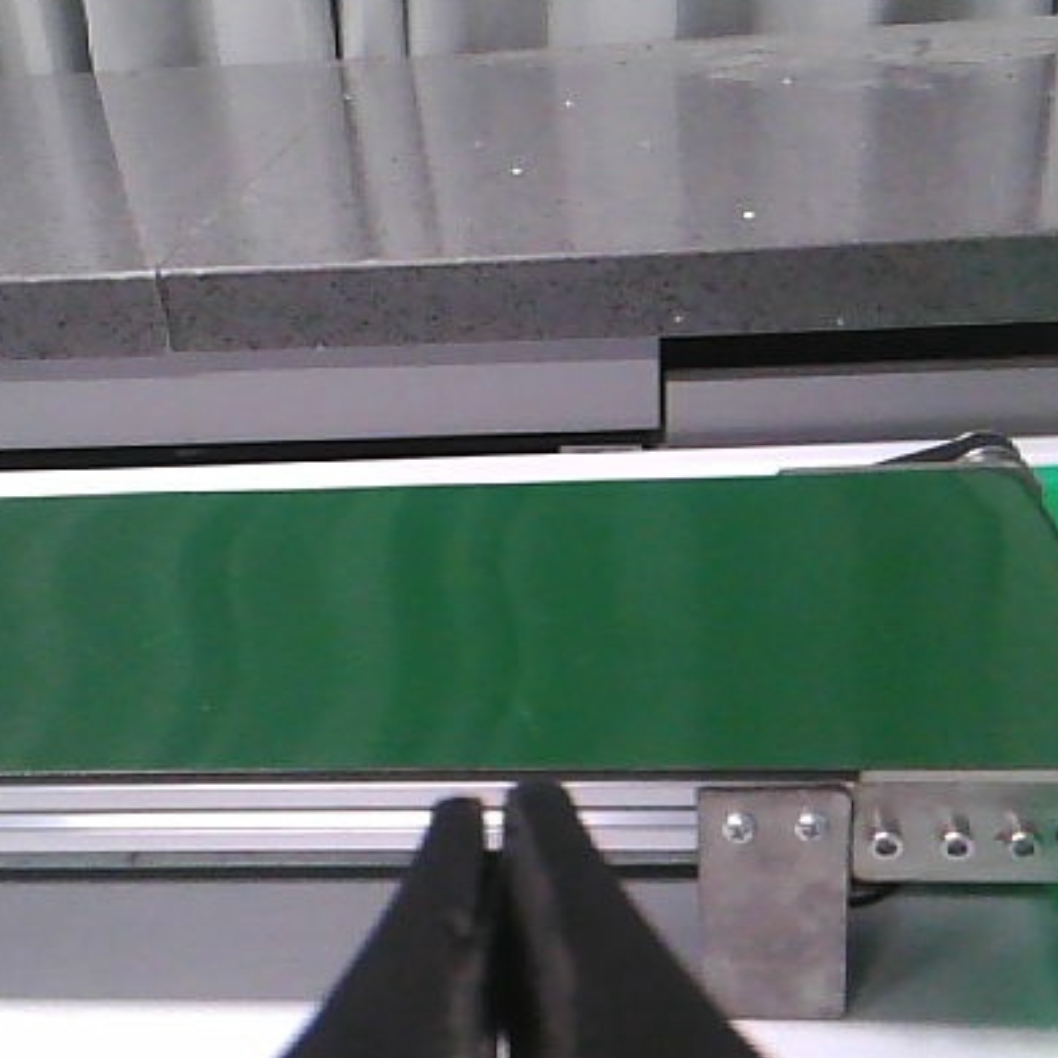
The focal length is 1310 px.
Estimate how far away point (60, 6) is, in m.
1.03
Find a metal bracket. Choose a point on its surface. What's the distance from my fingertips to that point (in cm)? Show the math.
Where the fingertips would meet: pixel (515, 890), depth ≈ 11.7 cm
Metal bracket: pixel (774, 841), depth ≈ 29.1 cm
Ahead = object depth − fingertip depth = 29.1 − 11.7 = 17.4 cm
Right of the fingertips ≈ 5.8 cm
Down from the fingertips ≈ 3.6 cm
Distance = √(ahead² + right² + down²) = √(17.4² + 5.8² + 3.6²) = 18.7 cm
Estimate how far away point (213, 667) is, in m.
0.35
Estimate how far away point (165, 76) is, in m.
1.02
